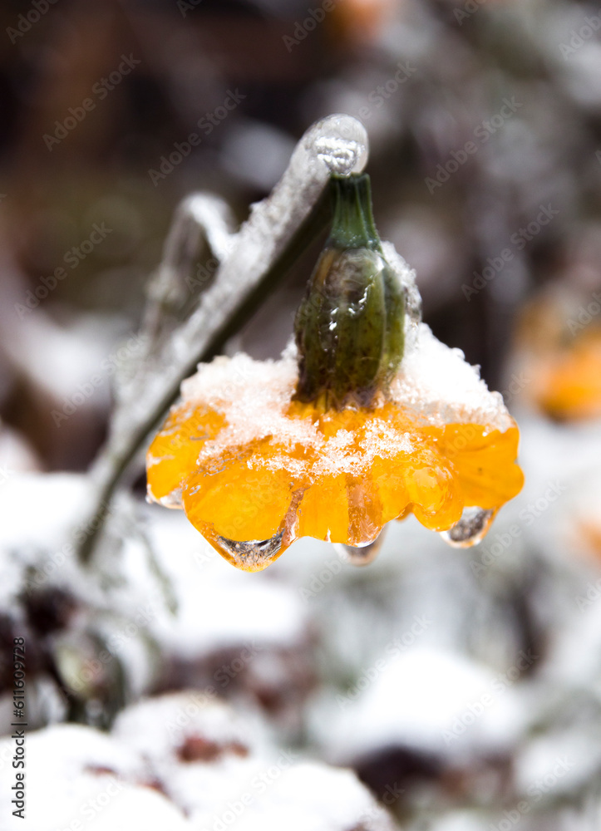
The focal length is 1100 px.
How wide does the frozen yellow flower at [337, 422] measure?
[a] 2.9 inches [b] 4.6 inches [c] 1.2 inches [d] 1.9 inches
Answer: [c] 1.2 inches
what's the real distance the frozen yellow flower at [337, 422] to the ice-coated stem at [224, 294]
[a] 0.4 inches [b] 0.8 inches [c] 1.5 inches [d] 2.8 inches
Answer: [b] 0.8 inches
How far does the camera sit from the green stem at [208, 353]?
[a] 2.4 inches [b] 1.3 inches [c] 4.4 inches
Answer: [c] 4.4 inches
